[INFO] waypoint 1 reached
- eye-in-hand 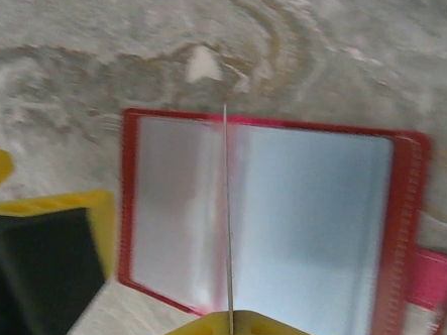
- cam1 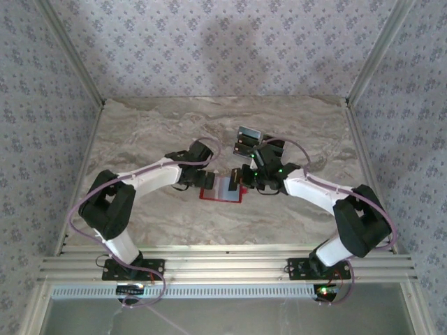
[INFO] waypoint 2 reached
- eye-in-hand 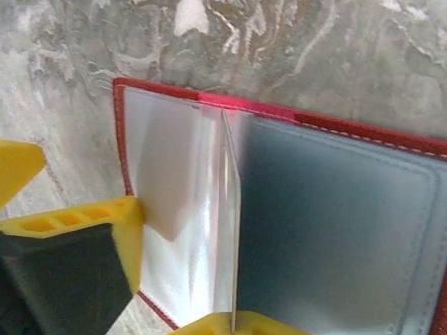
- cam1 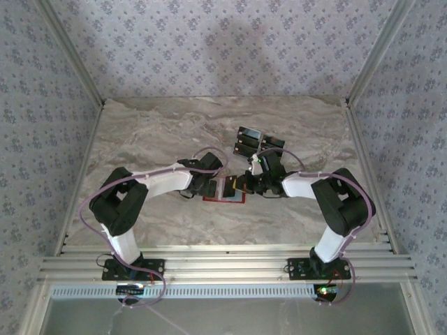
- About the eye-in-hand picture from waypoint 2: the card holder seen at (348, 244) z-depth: 3.8 inches
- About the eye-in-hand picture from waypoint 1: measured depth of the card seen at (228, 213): 7.6 inches
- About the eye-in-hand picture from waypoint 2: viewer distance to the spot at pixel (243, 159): 4.9 inches
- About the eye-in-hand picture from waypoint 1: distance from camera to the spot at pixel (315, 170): 6.5 inches
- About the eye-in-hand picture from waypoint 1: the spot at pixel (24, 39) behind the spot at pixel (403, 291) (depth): 6.4 inches
